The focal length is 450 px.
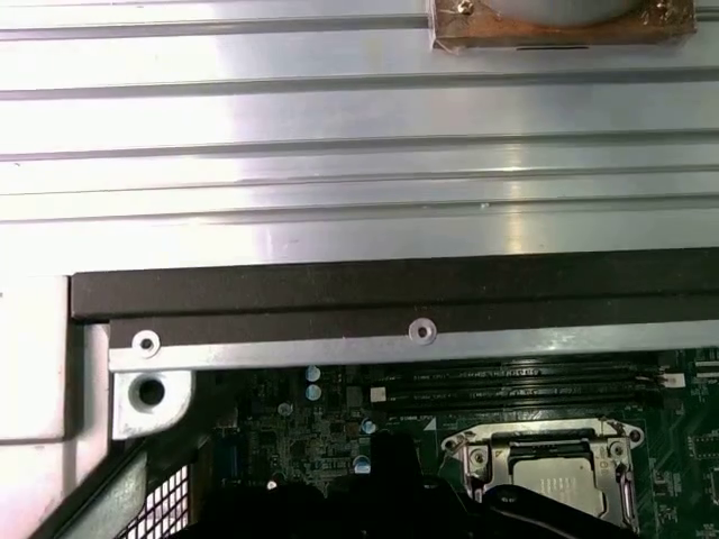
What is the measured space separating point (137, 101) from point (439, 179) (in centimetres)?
18.7

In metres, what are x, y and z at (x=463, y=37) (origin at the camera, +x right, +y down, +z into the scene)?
(0.062, -0.141, 0.262)

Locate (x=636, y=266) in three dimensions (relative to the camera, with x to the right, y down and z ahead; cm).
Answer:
(5.1, -0.2, 8.1)

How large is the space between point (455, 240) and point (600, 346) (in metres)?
0.187

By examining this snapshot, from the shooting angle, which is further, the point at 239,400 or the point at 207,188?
the point at 207,188

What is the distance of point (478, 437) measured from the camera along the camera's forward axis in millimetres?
221

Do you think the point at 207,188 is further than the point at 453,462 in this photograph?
Yes

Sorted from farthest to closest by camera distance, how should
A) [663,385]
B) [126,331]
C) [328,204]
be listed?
[328,204], [663,385], [126,331]

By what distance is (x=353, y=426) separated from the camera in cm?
22.2

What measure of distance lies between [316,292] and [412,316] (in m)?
0.018

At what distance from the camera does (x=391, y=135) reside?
266mm

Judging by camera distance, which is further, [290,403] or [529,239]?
[529,239]

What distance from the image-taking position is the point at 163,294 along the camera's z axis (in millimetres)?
80

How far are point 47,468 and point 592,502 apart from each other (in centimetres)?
22.8

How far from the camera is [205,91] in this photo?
26.7cm

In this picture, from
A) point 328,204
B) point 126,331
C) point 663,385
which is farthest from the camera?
point 328,204

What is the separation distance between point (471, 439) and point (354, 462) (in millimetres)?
59

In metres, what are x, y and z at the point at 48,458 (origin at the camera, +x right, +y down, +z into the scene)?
(-0.055, 0.033, 0.079)

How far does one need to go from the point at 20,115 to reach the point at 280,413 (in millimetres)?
237

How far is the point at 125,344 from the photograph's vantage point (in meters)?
0.080

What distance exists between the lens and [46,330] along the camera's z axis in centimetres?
7.9

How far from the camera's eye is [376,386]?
22.1cm

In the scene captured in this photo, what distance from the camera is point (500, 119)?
0.878ft
